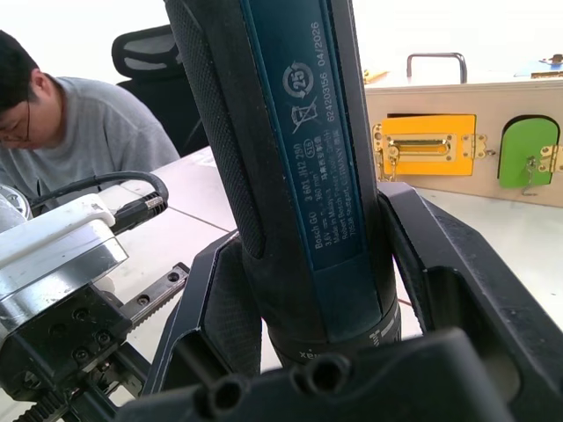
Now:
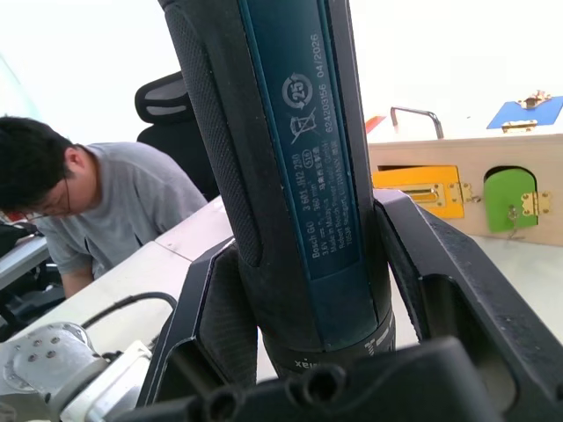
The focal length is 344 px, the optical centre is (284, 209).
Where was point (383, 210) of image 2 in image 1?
on the gripper
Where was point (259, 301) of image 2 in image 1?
on the gripper
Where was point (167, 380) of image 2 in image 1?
on the gripper
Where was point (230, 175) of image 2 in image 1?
on the gripper
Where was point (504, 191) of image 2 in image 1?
[523, 142]
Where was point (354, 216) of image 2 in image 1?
on the gripper
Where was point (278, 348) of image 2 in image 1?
on the gripper
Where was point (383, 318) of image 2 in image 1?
on the gripper
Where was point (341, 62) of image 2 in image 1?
on the gripper
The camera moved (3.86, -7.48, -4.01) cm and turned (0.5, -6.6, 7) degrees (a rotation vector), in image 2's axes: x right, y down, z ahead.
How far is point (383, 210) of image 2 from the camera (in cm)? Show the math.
Match in image 1: it moves with the camera, so can't triangulate
Depth by eye ≈ 7.4 cm
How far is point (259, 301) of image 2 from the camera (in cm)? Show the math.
Match in image 1: it moves with the camera, so can't triangulate
Depth by eye ≈ 7.6 cm
